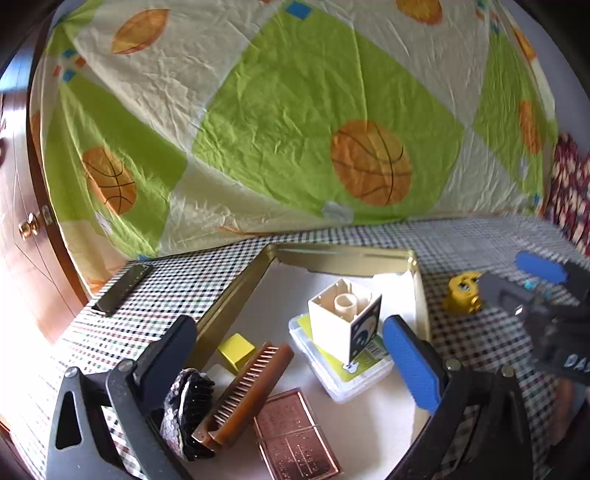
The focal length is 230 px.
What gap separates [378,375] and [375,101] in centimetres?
37.8

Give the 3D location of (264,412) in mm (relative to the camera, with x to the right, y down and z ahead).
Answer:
(-16, 107, 122)

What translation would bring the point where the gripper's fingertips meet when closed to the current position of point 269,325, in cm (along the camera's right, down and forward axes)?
(-2.0, 4.3, 9.9)

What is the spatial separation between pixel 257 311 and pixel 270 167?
0.23m

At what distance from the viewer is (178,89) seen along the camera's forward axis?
0.882 feet

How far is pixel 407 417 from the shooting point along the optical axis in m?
0.12

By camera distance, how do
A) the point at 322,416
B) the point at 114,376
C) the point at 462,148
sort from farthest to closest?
the point at 462,148, the point at 322,416, the point at 114,376

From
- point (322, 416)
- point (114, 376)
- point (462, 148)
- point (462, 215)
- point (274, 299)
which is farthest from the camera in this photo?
point (462, 215)

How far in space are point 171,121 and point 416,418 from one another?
492mm

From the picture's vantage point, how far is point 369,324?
0.13m

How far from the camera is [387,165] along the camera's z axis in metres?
0.34

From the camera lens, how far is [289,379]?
0.17 metres

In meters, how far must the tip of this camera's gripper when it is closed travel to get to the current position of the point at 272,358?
0.05

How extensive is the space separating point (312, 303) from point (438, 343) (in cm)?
15.6

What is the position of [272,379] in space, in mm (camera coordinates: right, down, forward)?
(-11, 89, 140)

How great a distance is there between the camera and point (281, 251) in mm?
312

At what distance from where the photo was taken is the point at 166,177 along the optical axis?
0.36 meters

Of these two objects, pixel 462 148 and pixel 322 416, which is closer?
pixel 322 416

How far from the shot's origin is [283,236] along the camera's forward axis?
1.436 ft

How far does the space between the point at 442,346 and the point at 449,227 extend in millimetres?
303

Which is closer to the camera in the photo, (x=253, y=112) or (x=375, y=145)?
(x=253, y=112)

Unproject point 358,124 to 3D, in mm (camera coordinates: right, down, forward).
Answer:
(114, -207, 312)

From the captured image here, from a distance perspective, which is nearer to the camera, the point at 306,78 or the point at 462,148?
the point at 306,78

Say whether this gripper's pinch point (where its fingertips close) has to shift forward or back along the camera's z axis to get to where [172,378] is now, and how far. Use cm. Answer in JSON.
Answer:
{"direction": "back", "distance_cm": 5.5}

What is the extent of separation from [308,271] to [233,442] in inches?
9.35

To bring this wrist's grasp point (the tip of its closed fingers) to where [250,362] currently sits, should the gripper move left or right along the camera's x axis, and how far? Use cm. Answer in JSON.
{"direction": "left", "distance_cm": 2.8}

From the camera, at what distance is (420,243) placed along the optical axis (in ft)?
1.14
